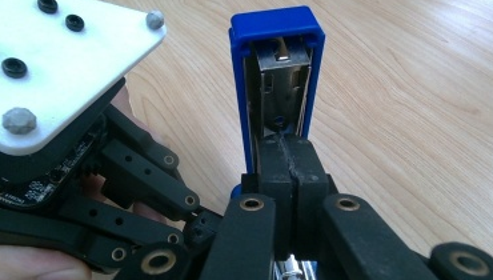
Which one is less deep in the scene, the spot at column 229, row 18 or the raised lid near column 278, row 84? The raised lid near column 278, row 84.
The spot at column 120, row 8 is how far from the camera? About 9.3 centimeters.
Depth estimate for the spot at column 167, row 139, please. About 22.8 centimeters.
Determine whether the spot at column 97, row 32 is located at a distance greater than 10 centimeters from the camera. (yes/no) No.
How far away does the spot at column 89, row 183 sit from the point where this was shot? About 15.0 centimeters.
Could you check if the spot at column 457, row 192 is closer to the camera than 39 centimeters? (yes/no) Yes.
